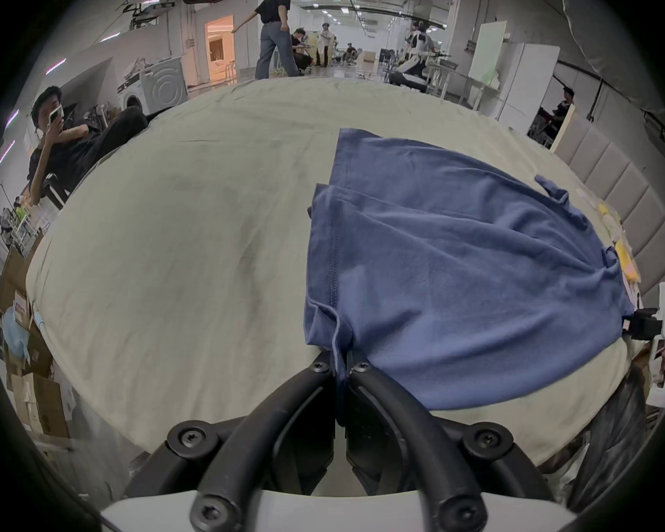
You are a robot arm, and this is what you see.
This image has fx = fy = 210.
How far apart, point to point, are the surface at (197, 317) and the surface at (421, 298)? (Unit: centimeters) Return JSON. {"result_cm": 15}
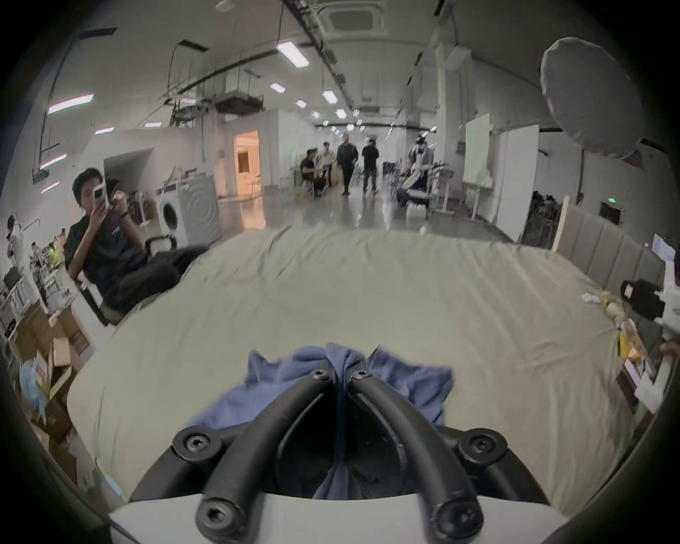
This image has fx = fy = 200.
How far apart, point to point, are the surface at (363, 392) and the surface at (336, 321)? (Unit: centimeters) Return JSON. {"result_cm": 35}
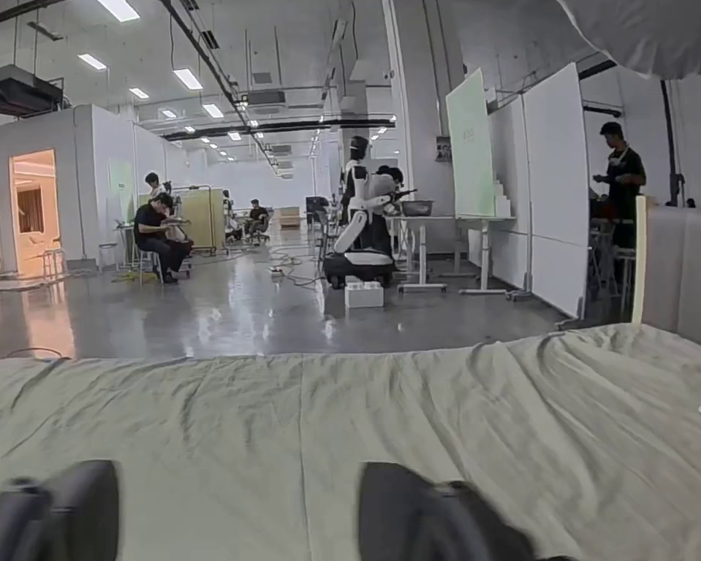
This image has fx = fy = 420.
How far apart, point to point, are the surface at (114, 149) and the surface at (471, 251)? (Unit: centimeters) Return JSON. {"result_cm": 614}
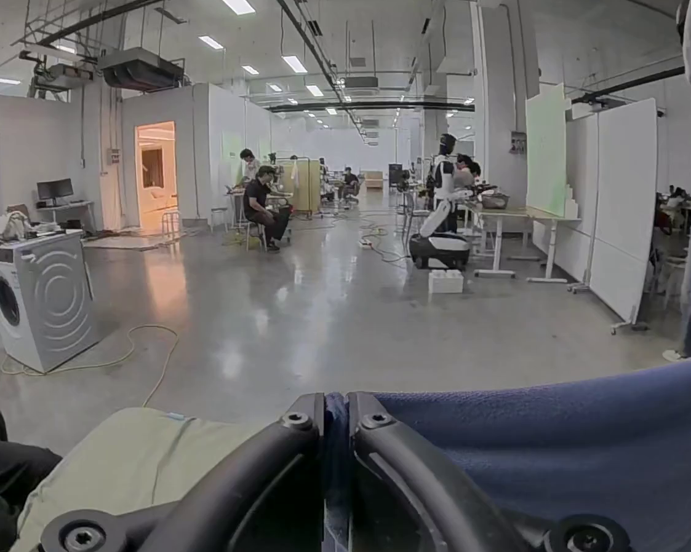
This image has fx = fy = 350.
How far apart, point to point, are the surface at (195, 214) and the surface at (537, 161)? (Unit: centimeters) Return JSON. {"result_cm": 602}
